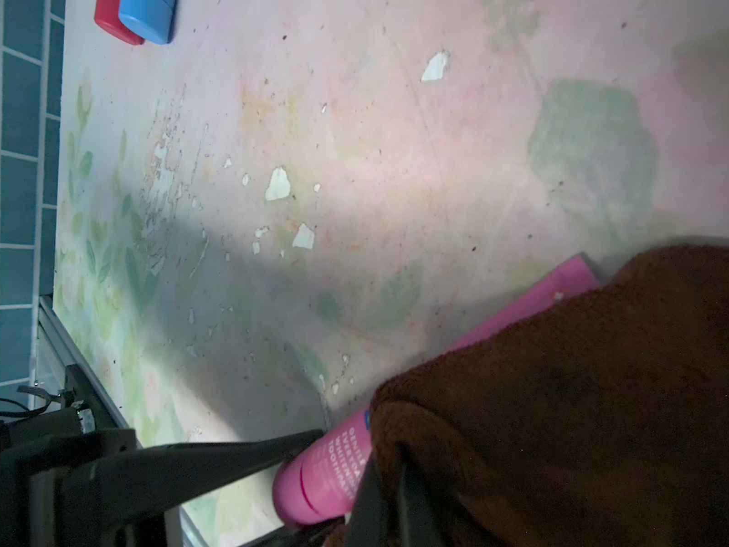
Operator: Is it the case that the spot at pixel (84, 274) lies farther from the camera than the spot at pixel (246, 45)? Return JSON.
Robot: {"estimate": true}
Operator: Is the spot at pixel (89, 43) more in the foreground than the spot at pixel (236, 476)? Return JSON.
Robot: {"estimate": false}
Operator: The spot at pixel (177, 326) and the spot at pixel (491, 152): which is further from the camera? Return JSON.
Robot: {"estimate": "spot at pixel (177, 326)"}
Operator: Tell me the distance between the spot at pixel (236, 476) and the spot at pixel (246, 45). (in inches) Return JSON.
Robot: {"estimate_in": 8.8}
